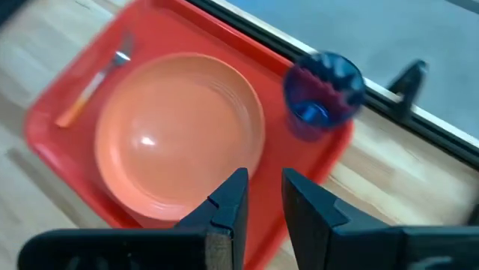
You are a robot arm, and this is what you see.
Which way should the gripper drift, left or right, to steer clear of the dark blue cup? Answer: Left.
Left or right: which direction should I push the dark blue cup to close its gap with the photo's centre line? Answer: Left.
